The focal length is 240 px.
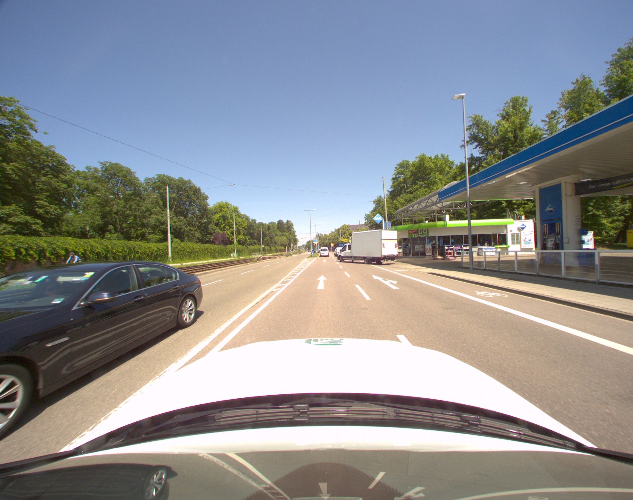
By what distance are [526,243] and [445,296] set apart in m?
26.5

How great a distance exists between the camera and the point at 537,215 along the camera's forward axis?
13806 millimetres

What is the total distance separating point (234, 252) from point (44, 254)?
3876 centimetres

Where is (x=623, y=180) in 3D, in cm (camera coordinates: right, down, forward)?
(1287, -284, 1006)

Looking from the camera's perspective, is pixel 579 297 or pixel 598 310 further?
pixel 579 297

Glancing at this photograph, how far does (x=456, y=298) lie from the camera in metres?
7.15

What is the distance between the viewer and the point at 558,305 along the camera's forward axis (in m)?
6.02

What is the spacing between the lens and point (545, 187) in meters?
13.3

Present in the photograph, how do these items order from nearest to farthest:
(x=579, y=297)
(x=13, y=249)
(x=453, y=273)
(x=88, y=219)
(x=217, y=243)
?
(x=579, y=297), (x=453, y=273), (x=13, y=249), (x=88, y=219), (x=217, y=243)

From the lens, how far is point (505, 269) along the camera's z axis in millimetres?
13159

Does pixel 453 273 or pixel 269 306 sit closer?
pixel 269 306

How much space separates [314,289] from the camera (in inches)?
362

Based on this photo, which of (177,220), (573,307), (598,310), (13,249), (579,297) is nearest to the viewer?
(598,310)

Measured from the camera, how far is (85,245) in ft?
68.8

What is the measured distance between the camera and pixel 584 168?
10.8 metres

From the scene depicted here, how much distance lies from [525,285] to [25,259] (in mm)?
29188

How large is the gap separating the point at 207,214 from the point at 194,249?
16.0 meters

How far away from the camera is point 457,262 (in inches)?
798

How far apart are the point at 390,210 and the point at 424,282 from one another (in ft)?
138

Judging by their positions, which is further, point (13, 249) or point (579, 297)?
point (13, 249)

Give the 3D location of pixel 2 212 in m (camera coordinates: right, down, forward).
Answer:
(-22.32, -2.53, 16.61)

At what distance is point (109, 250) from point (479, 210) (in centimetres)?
5031

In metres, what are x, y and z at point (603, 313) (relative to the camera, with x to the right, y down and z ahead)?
(6.30, 1.43, 5.28)
